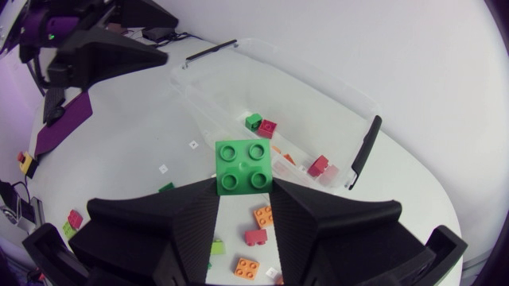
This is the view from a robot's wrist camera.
what is distance of the green brick to the camera
(in centimeters) Roughly is fine. Format: JSON
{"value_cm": 10}

will need to grip the green brick, how wide is it
(in centimeters) Roughly is fine. Format: JSON
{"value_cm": 3}

